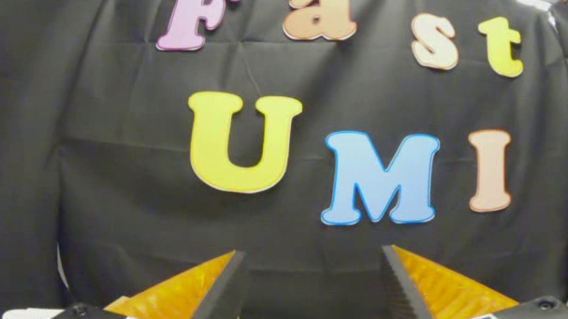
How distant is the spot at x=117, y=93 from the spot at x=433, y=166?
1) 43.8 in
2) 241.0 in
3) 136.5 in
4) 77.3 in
1)
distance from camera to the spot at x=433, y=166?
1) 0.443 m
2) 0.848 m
2)
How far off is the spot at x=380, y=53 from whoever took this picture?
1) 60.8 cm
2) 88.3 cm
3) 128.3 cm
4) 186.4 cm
2)
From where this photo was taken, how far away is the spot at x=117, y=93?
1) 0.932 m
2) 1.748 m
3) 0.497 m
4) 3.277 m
1)
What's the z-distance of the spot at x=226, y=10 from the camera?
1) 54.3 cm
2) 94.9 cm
2)
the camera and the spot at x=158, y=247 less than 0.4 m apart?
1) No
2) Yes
1)
